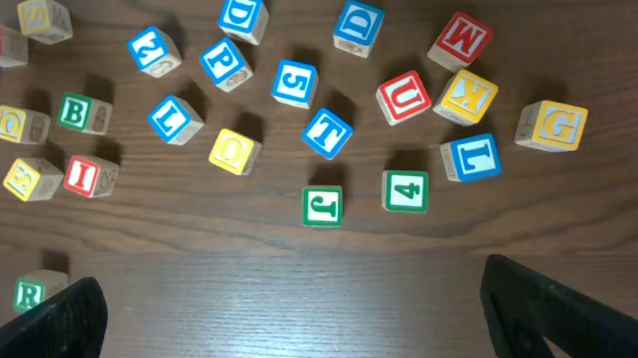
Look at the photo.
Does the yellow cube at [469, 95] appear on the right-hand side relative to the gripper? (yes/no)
yes
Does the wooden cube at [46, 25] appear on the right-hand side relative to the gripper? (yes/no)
no
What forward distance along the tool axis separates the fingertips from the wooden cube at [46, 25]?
27.8 cm
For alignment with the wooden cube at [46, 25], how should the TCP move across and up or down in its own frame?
left by 21.2 cm and up by 4.6 cm
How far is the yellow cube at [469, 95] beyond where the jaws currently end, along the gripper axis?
19.6 cm
